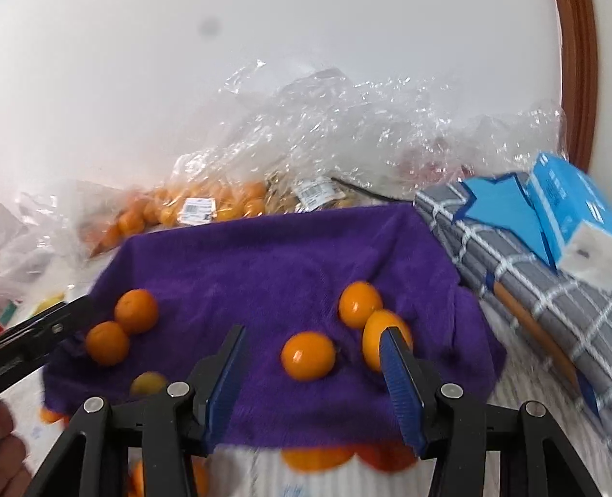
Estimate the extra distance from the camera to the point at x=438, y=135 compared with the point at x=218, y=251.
Relative to the camera, the point at x=438, y=135 is deeper than the point at x=218, y=251 by 5.4 cm.
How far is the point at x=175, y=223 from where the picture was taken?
The estimated depth of the point at x=175, y=223 from the camera is 39.5 cm.
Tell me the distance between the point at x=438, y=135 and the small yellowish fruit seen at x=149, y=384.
As the crow flies, the point at x=438, y=135 to the small yellowish fruit seen at x=149, y=384 is 43.2 cm.
